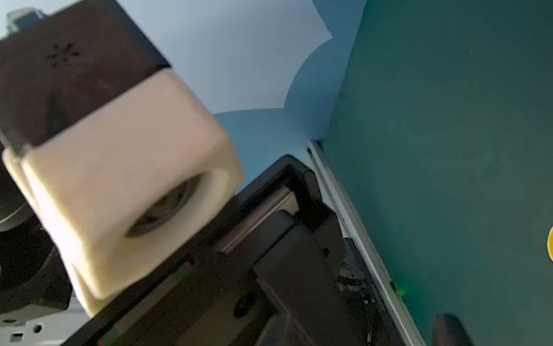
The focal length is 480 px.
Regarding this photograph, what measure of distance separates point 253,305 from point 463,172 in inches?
11.87

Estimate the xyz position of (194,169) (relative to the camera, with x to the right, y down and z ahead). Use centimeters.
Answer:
(-1.5, -0.2, 9.7)

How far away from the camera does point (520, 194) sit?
33.9cm

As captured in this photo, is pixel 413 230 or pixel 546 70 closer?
pixel 546 70

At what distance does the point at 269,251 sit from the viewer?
156 mm

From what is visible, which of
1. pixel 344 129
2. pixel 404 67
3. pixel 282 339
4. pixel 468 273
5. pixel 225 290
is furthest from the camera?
pixel 344 129

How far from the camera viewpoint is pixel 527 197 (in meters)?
0.334

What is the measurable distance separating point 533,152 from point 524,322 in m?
0.110

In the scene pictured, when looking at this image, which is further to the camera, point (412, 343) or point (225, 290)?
point (412, 343)

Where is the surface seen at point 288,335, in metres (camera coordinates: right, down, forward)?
(0.003, 0.027, 0.096)

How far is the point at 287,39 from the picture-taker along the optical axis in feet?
2.166

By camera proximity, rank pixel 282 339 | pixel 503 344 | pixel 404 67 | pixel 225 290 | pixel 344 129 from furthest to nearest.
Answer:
pixel 344 129 → pixel 404 67 → pixel 503 344 → pixel 225 290 → pixel 282 339

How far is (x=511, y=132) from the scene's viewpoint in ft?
1.154

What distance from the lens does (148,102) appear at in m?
0.096

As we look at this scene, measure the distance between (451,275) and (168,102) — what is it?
1.214 feet

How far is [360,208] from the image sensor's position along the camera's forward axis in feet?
1.912

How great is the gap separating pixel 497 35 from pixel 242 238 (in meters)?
0.318

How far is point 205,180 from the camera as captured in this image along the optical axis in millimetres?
106

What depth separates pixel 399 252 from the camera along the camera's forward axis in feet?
1.615

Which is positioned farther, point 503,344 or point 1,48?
point 503,344

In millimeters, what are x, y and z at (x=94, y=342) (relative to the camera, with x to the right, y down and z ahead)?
(-48, 41, 151)

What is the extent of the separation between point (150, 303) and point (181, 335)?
0.49 inches

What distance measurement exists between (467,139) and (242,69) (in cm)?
36.5
